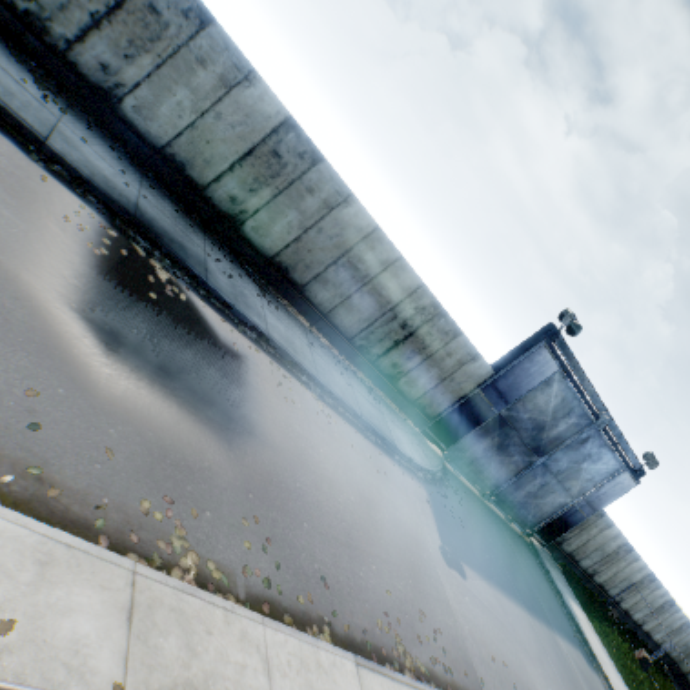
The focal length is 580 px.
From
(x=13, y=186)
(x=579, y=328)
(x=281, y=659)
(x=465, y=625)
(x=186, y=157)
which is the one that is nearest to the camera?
(x=281, y=659)

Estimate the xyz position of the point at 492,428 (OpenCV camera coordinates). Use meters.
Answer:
(5.75, 3.22, 21.76)

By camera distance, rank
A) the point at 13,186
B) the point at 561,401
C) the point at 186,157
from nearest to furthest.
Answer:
the point at 13,186, the point at 186,157, the point at 561,401

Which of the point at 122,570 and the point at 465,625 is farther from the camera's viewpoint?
the point at 465,625

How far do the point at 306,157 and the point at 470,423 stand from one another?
11.4 meters

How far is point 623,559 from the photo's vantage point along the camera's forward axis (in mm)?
30380

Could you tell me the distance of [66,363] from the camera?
7.72 meters

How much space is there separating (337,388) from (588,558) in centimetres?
2148

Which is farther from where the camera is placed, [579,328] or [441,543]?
[579,328]

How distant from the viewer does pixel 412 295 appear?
1769 centimetres

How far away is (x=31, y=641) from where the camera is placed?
4805 mm

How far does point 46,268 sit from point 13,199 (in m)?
1.34

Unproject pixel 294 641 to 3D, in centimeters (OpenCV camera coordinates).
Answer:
(-58, 366, 729)

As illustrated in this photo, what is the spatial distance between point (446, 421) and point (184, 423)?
44.2ft

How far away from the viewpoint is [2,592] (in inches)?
193

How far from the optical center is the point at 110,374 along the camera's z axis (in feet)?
27.2

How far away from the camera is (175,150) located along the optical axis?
14.2m

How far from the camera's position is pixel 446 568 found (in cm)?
1431

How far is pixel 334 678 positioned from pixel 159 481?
3.33 metres

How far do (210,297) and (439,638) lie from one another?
8460mm

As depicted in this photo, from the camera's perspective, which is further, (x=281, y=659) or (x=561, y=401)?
(x=561, y=401)

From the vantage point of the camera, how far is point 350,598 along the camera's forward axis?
9.53 meters

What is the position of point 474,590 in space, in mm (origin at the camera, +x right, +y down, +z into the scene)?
(3473, 6494, 14965)
